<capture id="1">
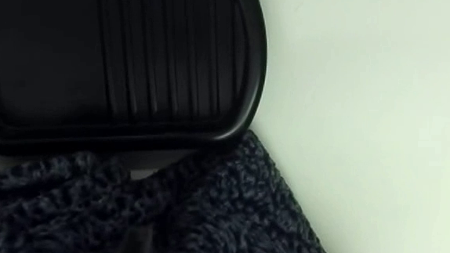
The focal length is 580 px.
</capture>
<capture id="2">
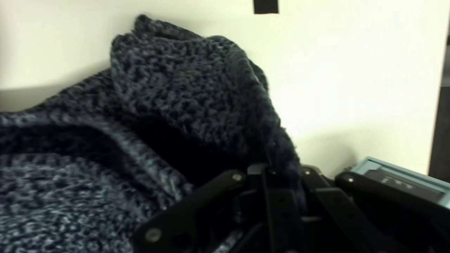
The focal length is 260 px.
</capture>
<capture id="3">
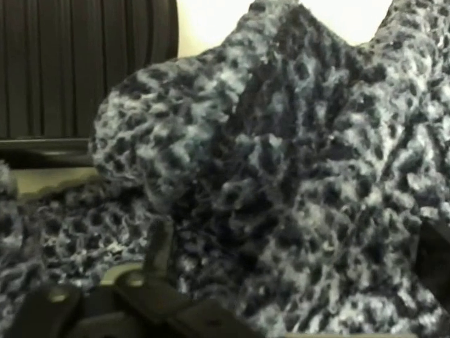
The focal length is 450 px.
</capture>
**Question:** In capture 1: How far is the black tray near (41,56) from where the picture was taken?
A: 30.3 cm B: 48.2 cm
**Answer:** B

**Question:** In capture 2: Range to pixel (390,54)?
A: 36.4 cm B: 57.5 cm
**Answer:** B

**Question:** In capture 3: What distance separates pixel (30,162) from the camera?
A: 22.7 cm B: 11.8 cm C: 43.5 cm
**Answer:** A

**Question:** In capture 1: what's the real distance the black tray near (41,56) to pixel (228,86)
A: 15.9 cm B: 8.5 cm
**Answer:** A

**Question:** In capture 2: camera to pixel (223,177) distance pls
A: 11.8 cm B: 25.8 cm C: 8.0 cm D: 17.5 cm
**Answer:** A

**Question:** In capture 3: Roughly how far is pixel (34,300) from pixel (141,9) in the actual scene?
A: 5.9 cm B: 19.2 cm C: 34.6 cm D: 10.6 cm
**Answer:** B

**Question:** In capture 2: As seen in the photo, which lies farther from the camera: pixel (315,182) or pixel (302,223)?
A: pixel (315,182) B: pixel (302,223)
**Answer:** A

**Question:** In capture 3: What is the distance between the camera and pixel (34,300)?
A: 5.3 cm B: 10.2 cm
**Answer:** B

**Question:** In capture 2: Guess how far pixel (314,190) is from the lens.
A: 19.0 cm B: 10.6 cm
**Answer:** B

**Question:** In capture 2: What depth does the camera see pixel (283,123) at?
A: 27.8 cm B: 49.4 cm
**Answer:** B

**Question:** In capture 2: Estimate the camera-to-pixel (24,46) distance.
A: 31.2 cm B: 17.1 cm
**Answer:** A

